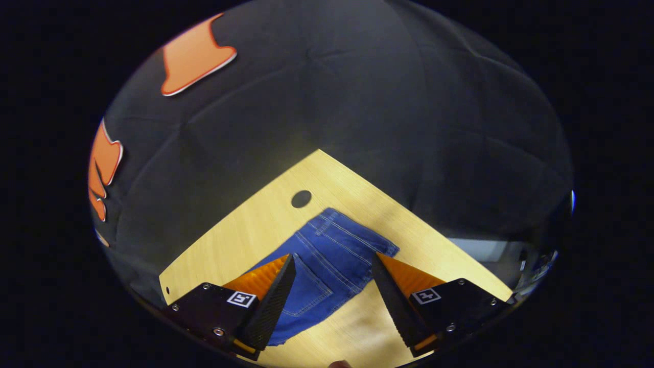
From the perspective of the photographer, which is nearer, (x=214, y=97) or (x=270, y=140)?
(x=214, y=97)

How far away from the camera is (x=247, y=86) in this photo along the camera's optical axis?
0.239 m

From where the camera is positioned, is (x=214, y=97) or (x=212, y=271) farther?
(x=212, y=271)

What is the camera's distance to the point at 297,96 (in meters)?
0.326

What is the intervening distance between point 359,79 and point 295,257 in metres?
0.511

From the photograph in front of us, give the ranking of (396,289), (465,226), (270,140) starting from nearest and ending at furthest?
(396,289)
(270,140)
(465,226)

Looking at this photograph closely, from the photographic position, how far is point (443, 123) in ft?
1.212

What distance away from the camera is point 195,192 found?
32.1 centimetres

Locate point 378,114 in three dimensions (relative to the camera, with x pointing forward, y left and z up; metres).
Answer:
(0.446, -0.157, 0.258)

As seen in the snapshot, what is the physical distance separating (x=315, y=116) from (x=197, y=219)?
486 millimetres

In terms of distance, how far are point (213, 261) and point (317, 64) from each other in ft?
2.053

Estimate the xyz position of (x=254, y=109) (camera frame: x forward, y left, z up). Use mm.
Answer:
(291, 159, 192)

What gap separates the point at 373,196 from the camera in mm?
332

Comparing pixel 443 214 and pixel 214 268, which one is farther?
pixel 443 214

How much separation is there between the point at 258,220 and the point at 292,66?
0.425 meters

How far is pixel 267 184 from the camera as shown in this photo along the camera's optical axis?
48.0 cm

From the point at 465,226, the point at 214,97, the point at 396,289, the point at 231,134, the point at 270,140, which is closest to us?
the point at 396,289

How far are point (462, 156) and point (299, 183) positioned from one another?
0.563m

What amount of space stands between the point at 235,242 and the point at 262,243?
0.315ft

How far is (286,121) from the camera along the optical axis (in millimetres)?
364

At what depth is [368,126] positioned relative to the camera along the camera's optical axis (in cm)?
48.0

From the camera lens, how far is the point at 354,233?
272mm

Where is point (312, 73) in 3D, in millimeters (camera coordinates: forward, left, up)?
(293, 37, 303)
